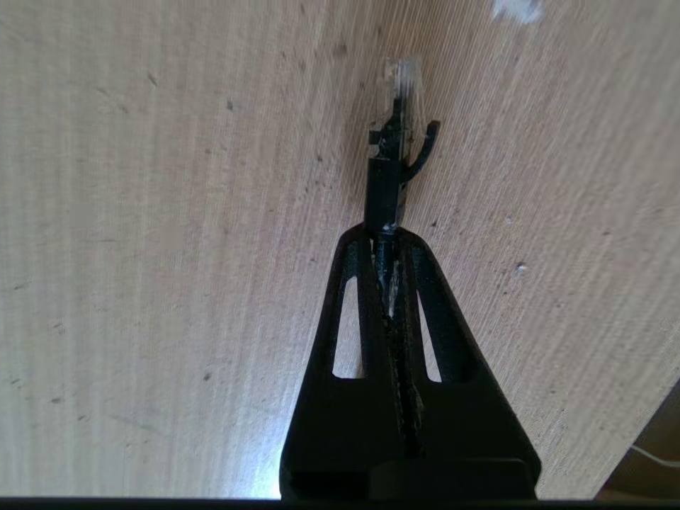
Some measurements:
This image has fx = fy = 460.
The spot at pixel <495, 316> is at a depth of 0.139 m.
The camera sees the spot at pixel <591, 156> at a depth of 0.117 m.
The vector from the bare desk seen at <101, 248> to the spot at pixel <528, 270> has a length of 0.122 m.
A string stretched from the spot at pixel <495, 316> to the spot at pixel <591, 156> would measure 0.052 m.
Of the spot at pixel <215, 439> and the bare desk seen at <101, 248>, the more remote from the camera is the spot at pixel <215, 439>.
